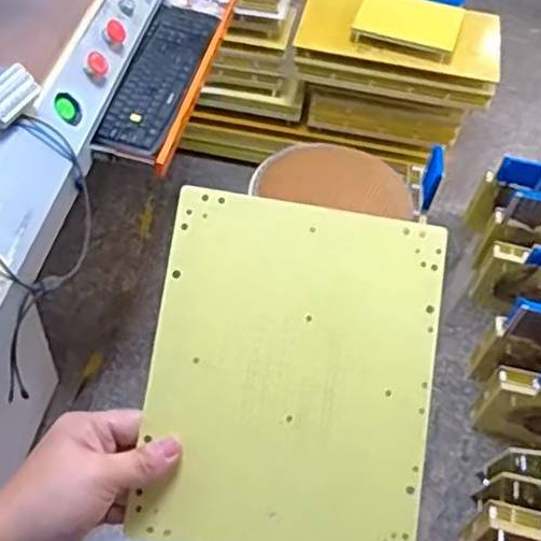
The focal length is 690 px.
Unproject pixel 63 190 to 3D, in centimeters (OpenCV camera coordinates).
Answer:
(-31.4, -12.1, 103.1)

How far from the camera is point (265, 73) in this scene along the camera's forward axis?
1.98 meters

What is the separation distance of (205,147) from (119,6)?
2.650 feet

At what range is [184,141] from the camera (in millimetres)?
2006

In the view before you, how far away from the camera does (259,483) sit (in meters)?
0.48

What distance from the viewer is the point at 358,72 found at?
1841mm

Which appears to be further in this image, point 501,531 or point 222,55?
point 222,55

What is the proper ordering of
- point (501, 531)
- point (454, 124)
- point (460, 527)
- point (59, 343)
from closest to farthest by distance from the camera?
point (501, 531) < point (460, 527) < point (59, 343) < point (454, 124)

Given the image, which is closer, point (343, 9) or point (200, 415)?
point (200, 415)

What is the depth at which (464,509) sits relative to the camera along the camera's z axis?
65.11 inches

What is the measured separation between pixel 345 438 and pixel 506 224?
5.011 feet

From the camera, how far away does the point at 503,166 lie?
78.06 inches

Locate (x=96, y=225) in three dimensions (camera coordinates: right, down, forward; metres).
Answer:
(-0.482, -0.125, 1.885)

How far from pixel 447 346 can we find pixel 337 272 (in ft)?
4.86

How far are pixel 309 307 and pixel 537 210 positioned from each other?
1.51 m

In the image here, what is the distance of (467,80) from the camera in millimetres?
1795

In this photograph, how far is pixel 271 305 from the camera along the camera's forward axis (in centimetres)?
49.8

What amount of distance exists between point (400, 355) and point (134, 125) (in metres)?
0.81

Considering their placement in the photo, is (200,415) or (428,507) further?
(428,507)

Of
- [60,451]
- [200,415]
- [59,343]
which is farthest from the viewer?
[59,343]

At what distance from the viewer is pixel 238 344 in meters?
0.49

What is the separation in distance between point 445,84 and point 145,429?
1.55m

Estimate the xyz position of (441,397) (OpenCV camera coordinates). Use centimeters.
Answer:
(42.3, 31.6, 178.9)
